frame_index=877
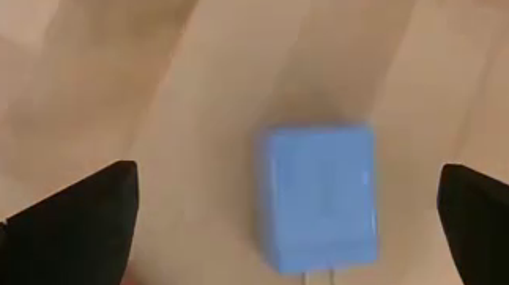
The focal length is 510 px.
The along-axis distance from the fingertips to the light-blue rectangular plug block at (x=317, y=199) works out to 7.9 centimetres.
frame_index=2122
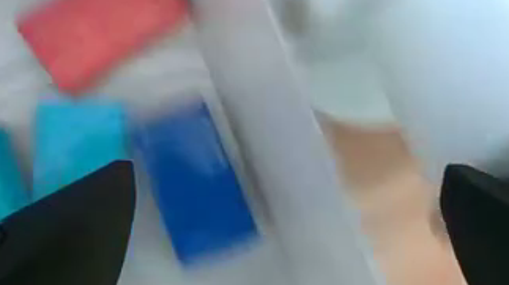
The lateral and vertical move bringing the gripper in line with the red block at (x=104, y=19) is 6.4 centimetres left and 1.4 centimetres up.
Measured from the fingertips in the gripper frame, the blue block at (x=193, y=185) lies 2.9 centimetres left, 5.1 centimetres down and 8.7 centimetres forward.
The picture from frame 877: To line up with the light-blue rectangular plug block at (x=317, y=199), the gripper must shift right.
